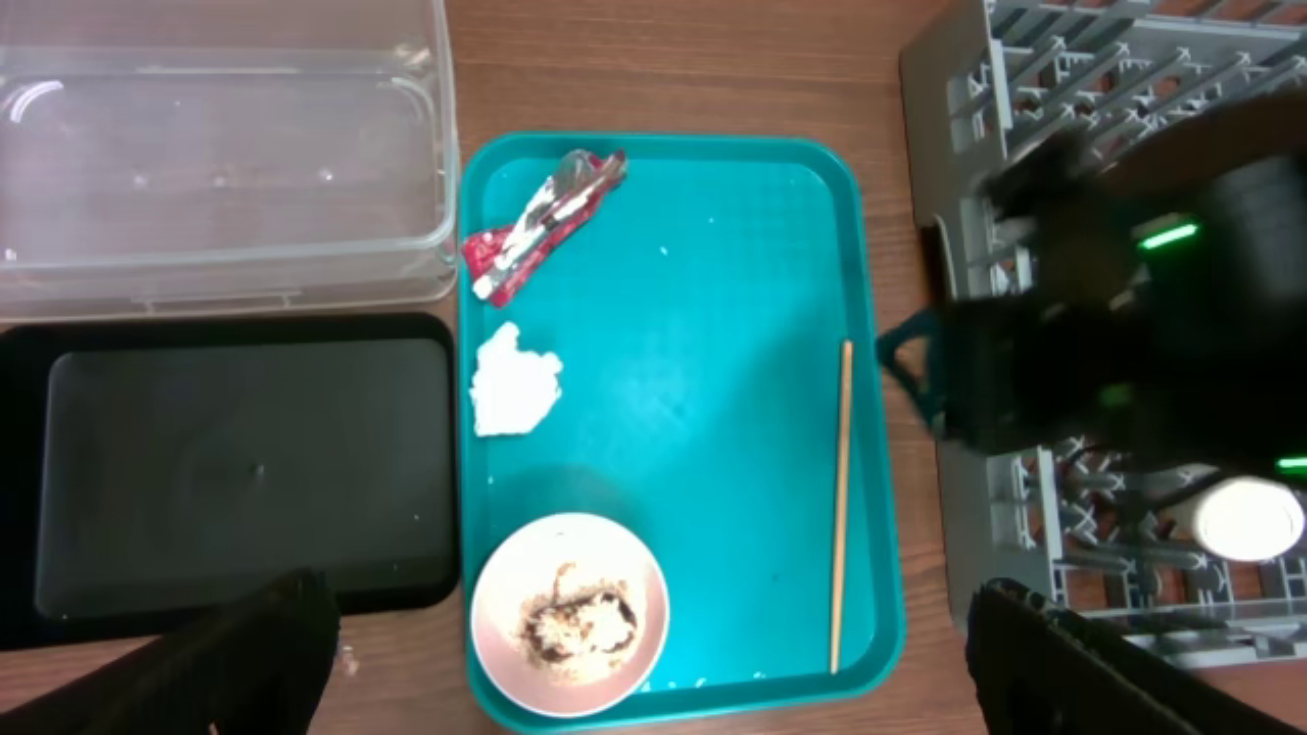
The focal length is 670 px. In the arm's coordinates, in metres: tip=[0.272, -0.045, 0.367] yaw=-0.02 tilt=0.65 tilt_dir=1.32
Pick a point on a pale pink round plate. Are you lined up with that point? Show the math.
Pale pink round plate: at (578, 540)
Spot straight below the gripper: (559, 514)
Offset right in the image ≈ 0.013 m
Offset up in the image ≈ -0.017 m
Image right, in the arm's axes = (cos(yaw), sin(yaw)) = (cos(-0.02), sin(-0.02)) = (1.000, -0.020)
Image up, in the arm's axes = (-sin(yaw), cos(yaw)) = (0.020, 1.000)
Move = offset right × image right + offset up × image up = 0.013 × (1.000, -0.020) + (-0.017) × (0.020, 1.000) = (0.013, -0.017) m
Target = tip + move = (0.272, -0.045) + (0.013, -0.017) = (0.285, -0.062) m
Length of the move = √(0.013² + (-0.017)²) = 0.021 m
Lined up (within 0.02 m)? 0.021 ≥ 0.02, so no
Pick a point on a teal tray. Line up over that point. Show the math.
Teal tray: at (697, 303)
Spot straight below the gripper: (559, 514)
Offset right in the image ≈ 0.098 m
Offset up in the image ≈ 0.154 m
Image right, in the arm's axes = (cos(yaw), sin(yaw)) = (cos(-0.02), sin(-0.02)) = (1.000, -0.020)
Image up, in the arm's axes = (-sin(yaw), cos(yaw)) = (0.020, 1.000)
Move = offset right × image right + offset up × image up = 0.098 × (1.000, -0.020) + 0.154 × (0.020, 1.000) = (0.101, 0.152) m
Target = tip + move = (0.272, -0.045) + (0.101, 0.152) = (0.373, 0.107) m
Length of the move = √(0.101² + 0.152²) = 0.182 m
Lined up before moving (within 0.02 m)? 0.182 ≥ 0.02, so no
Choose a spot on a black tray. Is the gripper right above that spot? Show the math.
Black tray: at (229, 456)
Spot straight below the gripper: (559, 514)
Offset right in the image ≈ -0.214 m
Offset up in the image ≈ 0.034 m
Image right, in the arm's axes = (cos(yaw), sin(yaw)) = (cos(-0.02), sin(-0.02)) = (1.000, -0.020)
Image up, in the arm's axes = (-sin(yaw), cos(yaw)) = (0.020, 1.000)
Move = offset right × image right + offset up × image up = -0.214 × (1.000, -0.020) + 0.034 × (0.020, 1.000) = (-0.213, 0.038) m
Target = tip + move = (0.272, -0.045) + (-0.213, 0.038) = (0.059, -0.007) m
Length of the move = √((-0.213)² + 0.038²) = 0.216 m
Lined up (within 0.02 m)? 0.216 ≥ 0.02, so no
